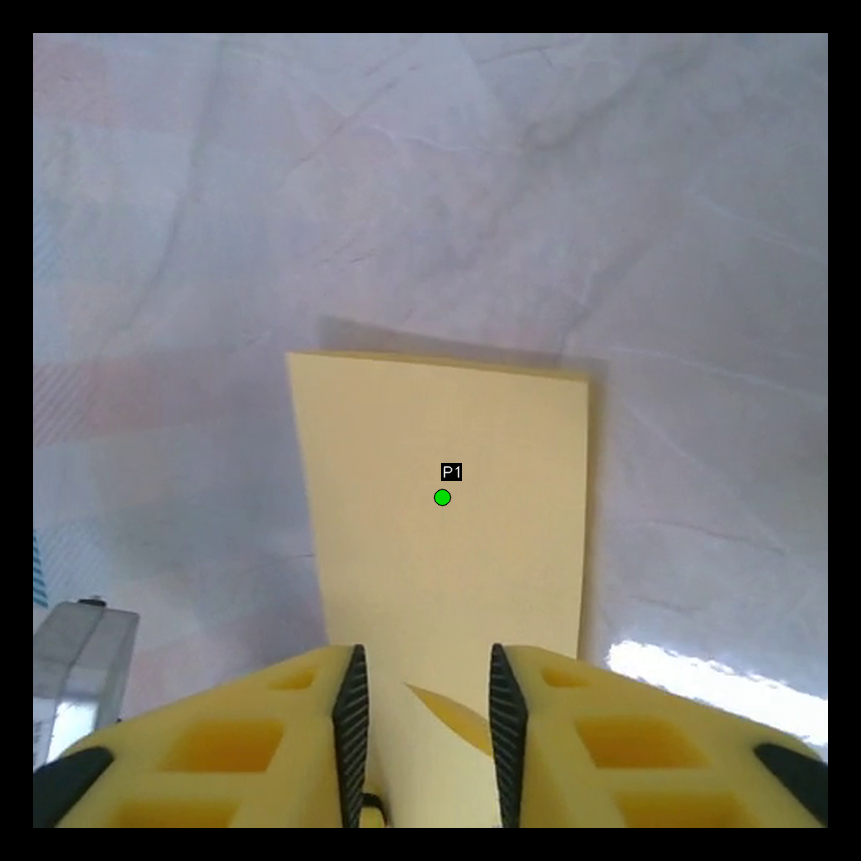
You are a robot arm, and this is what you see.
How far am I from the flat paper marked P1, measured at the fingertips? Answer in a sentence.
I estimate 8.1 cm.
